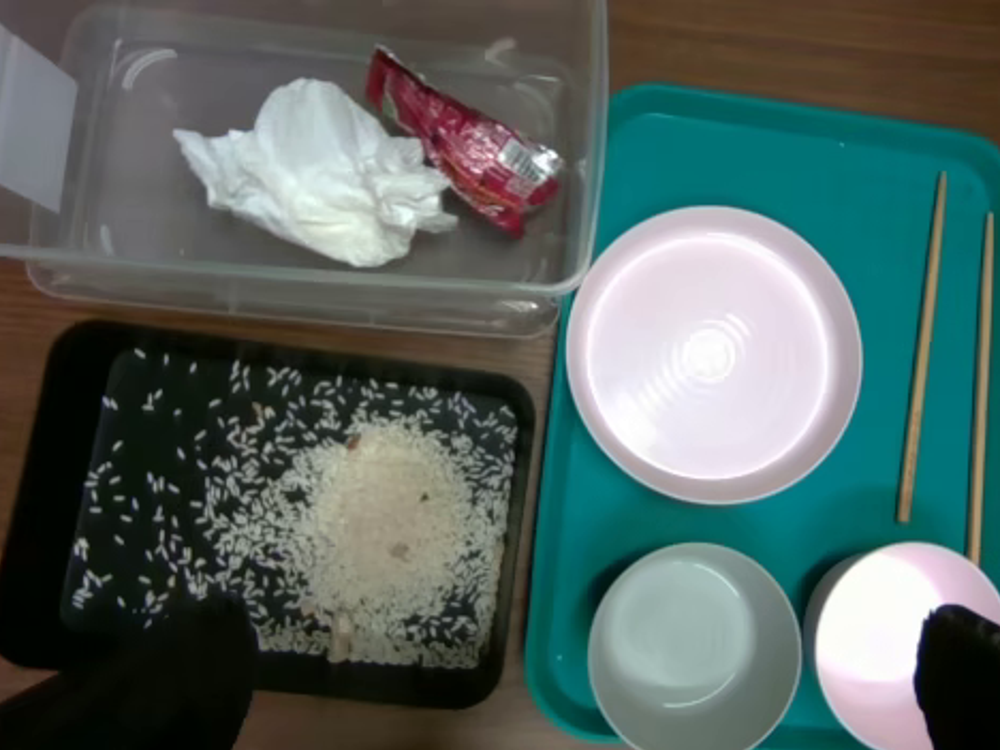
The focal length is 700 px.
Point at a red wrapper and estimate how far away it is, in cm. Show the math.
Position in the image: (498, 169)
Opposite edges: (366, 89), (544, 200)
Span in the image = sqrt((544 - 366)^2 + (200 - 89)^2) = 210 px
Physical span ≈ 12.7 cm
Distance from the camera = focal length * physical span / span in the image = 700 * 12.7 / 210 = 42.3 cm
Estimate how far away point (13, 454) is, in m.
0.397
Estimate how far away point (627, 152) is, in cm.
46.0
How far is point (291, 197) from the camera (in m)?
0.394
